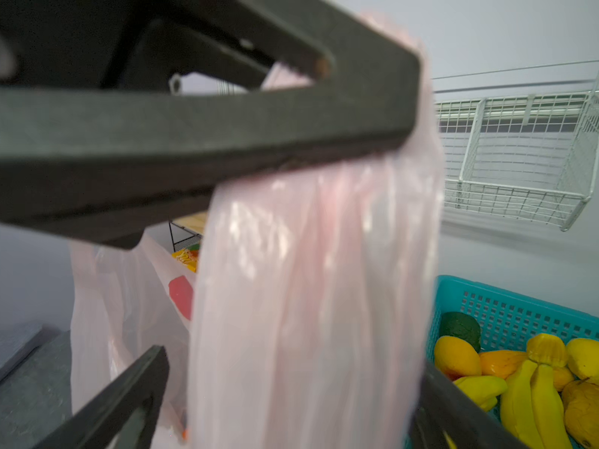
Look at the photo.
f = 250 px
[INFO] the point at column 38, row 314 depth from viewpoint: 51.3 cm
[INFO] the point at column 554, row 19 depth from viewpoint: 34.7 cm
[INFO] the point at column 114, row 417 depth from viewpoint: 6.4 cm
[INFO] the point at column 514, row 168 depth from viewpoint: 42.8 cm
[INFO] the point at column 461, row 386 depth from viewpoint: 35.5 cm
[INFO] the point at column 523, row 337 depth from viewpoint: 45.7 cm
